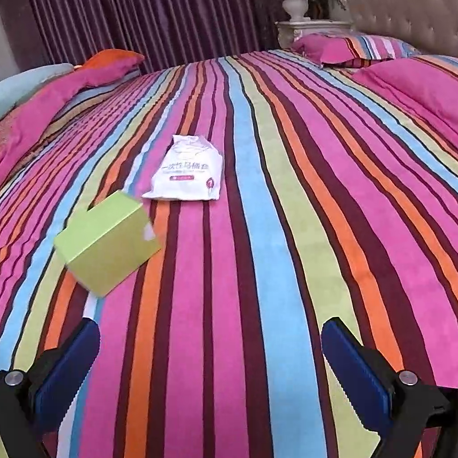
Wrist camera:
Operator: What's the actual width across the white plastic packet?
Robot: Roughly 7.3 cm.
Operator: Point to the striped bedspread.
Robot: (x=252, y=284)
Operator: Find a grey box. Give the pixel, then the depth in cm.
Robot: I can't see the grey box here.
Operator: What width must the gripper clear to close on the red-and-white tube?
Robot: I don't see a red-and-white tube.
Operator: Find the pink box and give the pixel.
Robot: I don't see a pink box.
